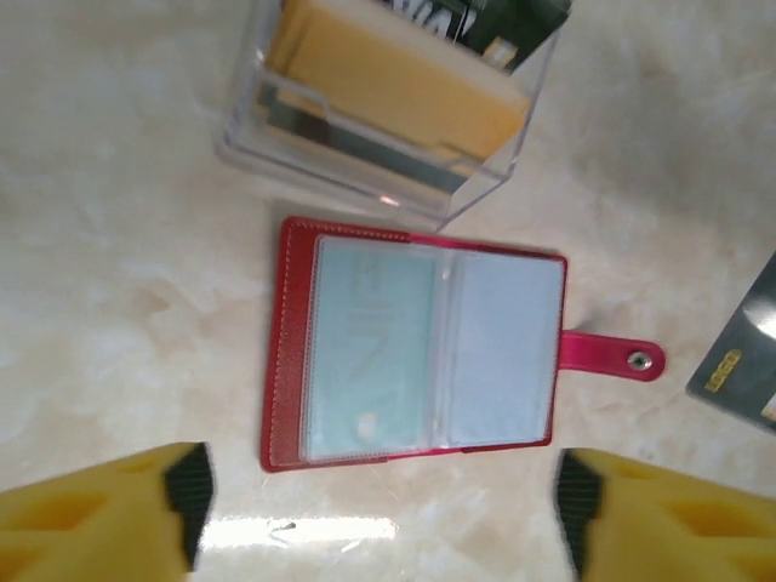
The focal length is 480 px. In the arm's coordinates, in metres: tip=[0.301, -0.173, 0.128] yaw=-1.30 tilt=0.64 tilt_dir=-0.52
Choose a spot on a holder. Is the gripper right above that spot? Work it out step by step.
Holder: pixel (418, 344)
Where the gripper would land: (254, 373)
Offset right in the image: about 0.070 m
Offset up in the image: about 0.010 m
Image right, in the arm's axes = (cos(yaw), sin(yaw)) = (cos(-1.30), sin(-1.30)) = (0.267, -0.964)
Image up, in the arm's axes = (-sin(yaw), cos(yaw)) = (0.964, 0.267)
Move = offset right * image right + offset up * image up = 0.070 * (0.267, -0.964) + 0.010 * (0.964, 0.267) = (0.028, -0.065) m
New position = tip + move = (0.301, -0.173) + (0.028, -0.065) = (0.329, -0.238) m
Length of the move = sqrt(0.028^2 + (-0.065)^2) = 0.071 m
Lined up (within 0.02 m)? 0.071 >= 0.02, so no
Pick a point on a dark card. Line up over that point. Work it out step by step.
Dark card: pixel (741, 375)
Where the gripper would land: (254, 373)
Offset right in the image: about 0.140 m
Offset up in the image: about 0.006 m
Image right, in the arm's axes = (cos(yaw), sin(yaw)) = (cos(-1.30), sin(-1.30)) = (0.267, -0.964)
Image up, in the arm's axes = (-sin(yaw), cos(yaw)) = (0.964, 0.267)
Move = offset right * image right + offset up * image up = 0.140 * (0.267, -0.964) + 0.006 * (0.964, 0.267) = (0.043, -0.133) m
New position = tip + move = (0.301, -0.173) + (0.043, -0.133) = (0.344, -0.306) m
Length of the move = sqrt(0.043^2 + (-0.133)^2) = 0.140 m
Lined up before the move (within 0.02 m)? 0.140 >= 0.02, so no
